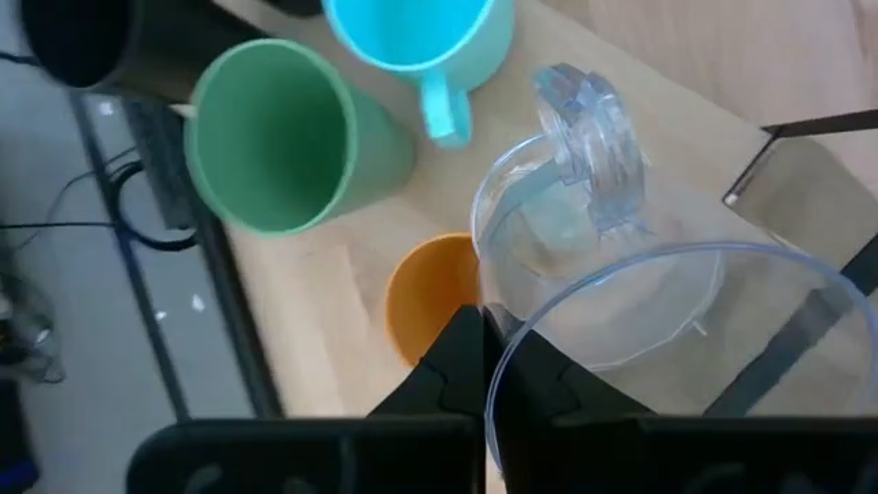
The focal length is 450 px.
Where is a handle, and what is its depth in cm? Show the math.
Pixel: (443, 100)
Edge pixels: (446, 77), (446, 147)
Apparent size = 147 - 77 = 70 px
Actual size ≈ 3.6 cm
Distance from the camera = focal length * actual size / apparent size = 450 * 3.6 / 70 = 23.1 cm
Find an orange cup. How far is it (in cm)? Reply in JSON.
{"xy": [434, 280], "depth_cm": 24.8}
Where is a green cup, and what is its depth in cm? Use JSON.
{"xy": [299, 150], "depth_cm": 26.6}
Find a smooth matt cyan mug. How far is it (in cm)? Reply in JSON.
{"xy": [436, 41], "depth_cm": 29.2}
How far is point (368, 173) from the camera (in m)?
0.23
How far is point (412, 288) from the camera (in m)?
0.24
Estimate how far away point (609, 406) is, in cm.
6.0
